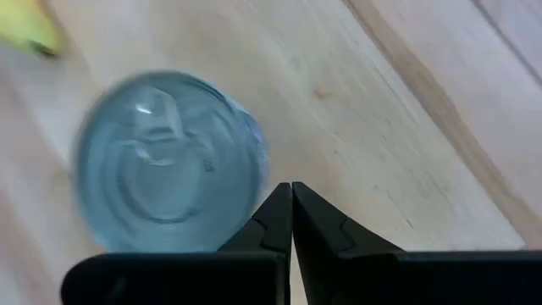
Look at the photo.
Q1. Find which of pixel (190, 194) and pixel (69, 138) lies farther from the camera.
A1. pixel (69, 138)

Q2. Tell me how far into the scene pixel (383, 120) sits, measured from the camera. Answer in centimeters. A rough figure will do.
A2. 13

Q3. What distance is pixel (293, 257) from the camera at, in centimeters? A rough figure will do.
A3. 14

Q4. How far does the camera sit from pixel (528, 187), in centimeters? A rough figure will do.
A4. 12

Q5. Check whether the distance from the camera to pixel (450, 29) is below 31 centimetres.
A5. yes

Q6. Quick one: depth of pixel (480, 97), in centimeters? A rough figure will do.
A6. 12

